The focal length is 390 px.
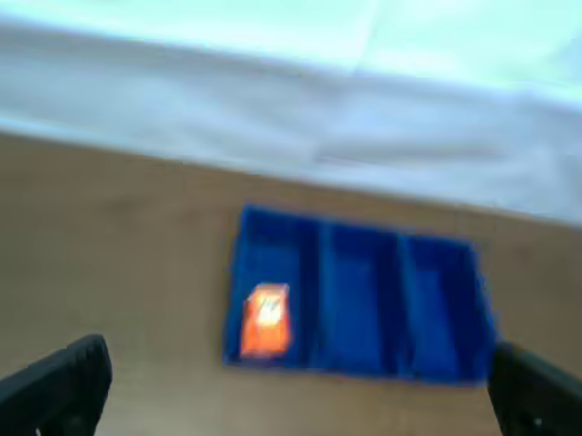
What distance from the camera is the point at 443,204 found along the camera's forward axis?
648mm

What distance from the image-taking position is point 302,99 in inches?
18.42

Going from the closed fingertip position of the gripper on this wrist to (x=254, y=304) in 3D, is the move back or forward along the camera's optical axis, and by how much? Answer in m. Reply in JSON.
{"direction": "forward", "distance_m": 0.335}

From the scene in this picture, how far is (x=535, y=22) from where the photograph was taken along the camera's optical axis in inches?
15.77

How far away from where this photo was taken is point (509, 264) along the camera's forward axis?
635 millimetres

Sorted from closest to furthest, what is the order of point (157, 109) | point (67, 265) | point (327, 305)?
point (327, 305)
point (67, 265)
point (157, 109)

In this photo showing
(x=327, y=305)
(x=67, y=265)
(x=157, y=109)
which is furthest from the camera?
(x=157, y=109)

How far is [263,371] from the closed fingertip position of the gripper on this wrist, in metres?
0.367

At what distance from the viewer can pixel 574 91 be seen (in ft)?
1.546

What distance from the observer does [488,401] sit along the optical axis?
48.7 centimetres

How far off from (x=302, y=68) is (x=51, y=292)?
0.368 m

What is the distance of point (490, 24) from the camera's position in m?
0.404

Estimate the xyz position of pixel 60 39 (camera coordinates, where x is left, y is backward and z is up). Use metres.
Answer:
(0.246, -0.416, 0.191)

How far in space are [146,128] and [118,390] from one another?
315 millimetres

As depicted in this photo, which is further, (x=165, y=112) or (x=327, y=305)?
(x=165, y=112)

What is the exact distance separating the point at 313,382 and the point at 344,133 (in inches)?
12.09

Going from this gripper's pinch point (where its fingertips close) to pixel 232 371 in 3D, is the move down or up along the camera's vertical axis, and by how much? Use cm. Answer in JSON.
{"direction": "down", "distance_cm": 13.2}

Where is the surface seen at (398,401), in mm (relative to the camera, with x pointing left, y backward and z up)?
(-126, -457, -215)

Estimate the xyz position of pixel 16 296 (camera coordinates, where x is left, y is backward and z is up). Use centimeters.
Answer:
(29.1, -41.3, -8.3)

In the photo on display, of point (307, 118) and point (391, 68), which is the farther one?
point (307, 118)

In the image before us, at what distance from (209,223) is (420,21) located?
0.344 m

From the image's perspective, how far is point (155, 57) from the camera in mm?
427

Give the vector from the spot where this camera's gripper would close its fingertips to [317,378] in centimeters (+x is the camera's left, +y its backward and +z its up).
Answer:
(-3.0, -35.1, -14.8)

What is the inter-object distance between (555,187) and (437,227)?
7.37 inches

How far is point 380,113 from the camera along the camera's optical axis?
1.583 ft

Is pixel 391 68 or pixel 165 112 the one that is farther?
pixel 165 112

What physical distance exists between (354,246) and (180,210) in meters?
0.237
